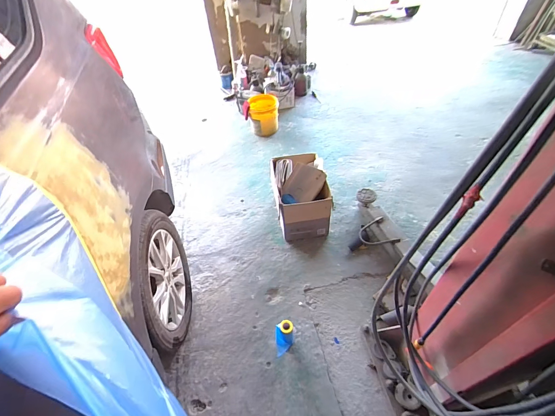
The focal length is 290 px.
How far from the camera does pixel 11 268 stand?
0.440 m

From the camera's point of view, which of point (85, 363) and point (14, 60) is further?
point (14, 60)

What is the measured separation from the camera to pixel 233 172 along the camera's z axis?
2.300 m

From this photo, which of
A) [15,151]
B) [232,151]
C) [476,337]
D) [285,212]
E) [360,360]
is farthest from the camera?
[232,151]

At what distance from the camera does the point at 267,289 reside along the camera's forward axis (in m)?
1.575

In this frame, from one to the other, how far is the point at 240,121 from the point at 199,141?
42.4 centimetres

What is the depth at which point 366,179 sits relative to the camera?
2.174 meters

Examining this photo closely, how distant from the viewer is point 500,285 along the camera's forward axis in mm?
657

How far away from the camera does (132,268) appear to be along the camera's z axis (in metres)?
0.907

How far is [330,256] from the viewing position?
1671 mm

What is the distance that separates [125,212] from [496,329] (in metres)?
1.063

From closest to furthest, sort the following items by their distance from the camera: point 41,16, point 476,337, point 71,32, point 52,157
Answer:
point 52,157 < point 476,337 < point 41,16 < point 71,32

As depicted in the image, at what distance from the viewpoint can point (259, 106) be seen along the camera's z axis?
249.7cm

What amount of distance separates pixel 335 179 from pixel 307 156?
0.398 metres

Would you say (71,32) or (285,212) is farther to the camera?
(285,212)

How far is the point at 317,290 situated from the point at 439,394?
70.9 centimetres

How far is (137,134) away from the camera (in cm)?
130.4

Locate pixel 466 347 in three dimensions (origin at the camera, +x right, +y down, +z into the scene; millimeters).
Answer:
(538, 396, 839)

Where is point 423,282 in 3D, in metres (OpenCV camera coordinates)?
(0.505, 0.256, 1.019)

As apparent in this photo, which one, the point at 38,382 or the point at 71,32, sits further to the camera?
the point at 71,32

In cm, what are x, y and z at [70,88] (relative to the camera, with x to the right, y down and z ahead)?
(-60.0, -34.7, 85.6)

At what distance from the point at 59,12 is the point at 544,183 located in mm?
1396

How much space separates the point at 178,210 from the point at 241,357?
1081 millimetres
